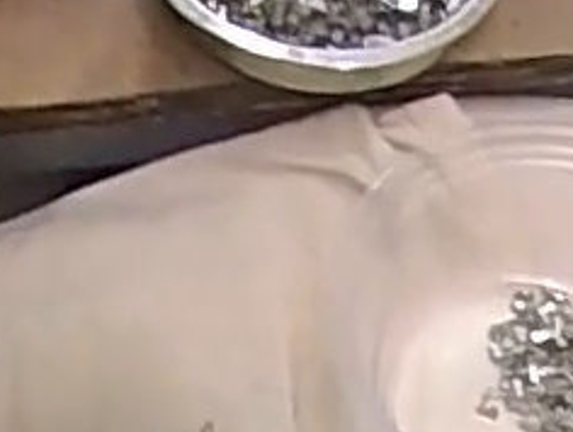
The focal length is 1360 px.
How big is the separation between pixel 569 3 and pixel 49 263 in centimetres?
20.9

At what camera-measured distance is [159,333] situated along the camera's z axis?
0.427 meters

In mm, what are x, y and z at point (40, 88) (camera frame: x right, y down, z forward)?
(-82, -43, 457)

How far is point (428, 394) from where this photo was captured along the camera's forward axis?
16.54 inches

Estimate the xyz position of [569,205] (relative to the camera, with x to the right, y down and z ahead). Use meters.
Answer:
(0.091, -0.003, 0.430)

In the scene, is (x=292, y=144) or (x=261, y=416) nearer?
(x=261, y=416)

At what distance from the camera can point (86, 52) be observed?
1.526ft

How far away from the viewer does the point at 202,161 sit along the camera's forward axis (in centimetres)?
47.5

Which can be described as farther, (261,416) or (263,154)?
(263,154)

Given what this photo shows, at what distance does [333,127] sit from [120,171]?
0.079 m

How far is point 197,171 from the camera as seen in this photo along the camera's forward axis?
1.552 ft

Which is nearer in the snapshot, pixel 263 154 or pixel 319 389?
pixel 319 389

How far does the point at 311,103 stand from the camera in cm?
45.2

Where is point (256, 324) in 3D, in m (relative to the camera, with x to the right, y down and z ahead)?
(-0.009, 0.034, 0.428)

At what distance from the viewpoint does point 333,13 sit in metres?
0.451

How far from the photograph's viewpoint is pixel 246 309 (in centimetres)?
43.1

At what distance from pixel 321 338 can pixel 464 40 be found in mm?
111

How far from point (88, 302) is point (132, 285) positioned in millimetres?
15

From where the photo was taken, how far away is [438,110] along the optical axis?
46.9 centimetres

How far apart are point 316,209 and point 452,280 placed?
0.168 ft

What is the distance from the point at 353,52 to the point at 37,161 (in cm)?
12.3
